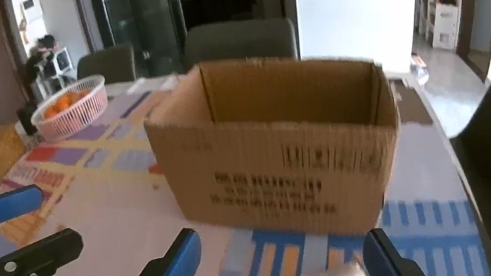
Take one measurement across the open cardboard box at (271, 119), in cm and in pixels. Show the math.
Actual span ≈ 20.7 cm
Edges: (268, 229), (273, 58)
Span in the image = √((273 - 268)² + (229 - 58)²) = 171 px
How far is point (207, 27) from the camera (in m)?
0.804
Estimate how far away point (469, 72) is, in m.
2.425
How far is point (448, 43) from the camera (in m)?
2.870
